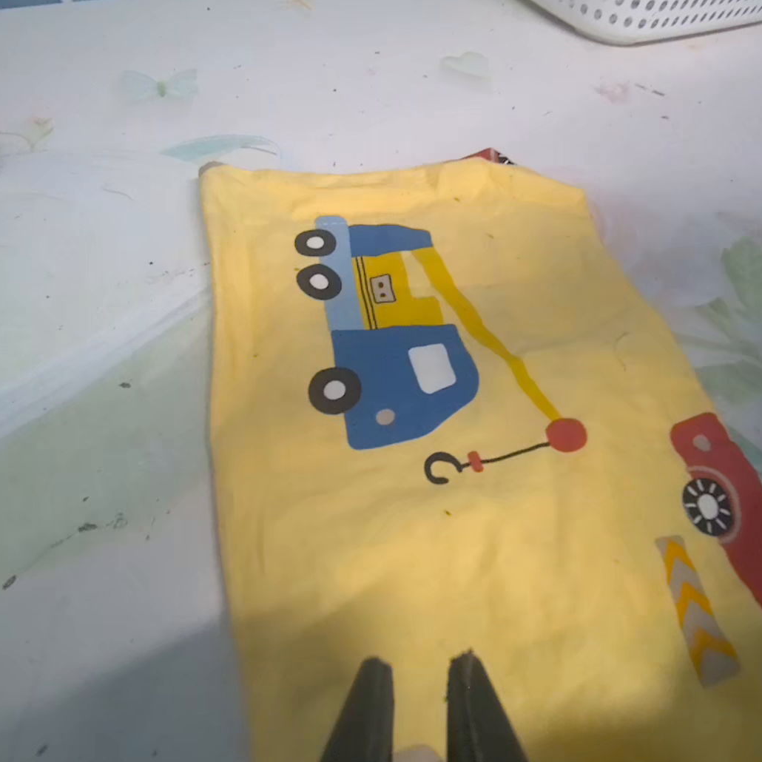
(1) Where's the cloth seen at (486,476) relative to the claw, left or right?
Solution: right
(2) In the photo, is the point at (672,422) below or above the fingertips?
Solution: above
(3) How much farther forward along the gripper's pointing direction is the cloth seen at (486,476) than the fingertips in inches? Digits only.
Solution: 2.6
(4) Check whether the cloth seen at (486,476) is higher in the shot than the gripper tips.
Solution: yes
